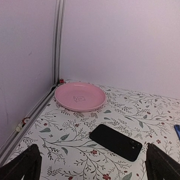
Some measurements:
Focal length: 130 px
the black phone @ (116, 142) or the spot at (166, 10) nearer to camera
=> The black phone @ (116, 142)
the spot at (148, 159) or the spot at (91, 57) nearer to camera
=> The spot at (148, 159)
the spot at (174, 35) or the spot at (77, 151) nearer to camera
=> The spot at (77, 151)
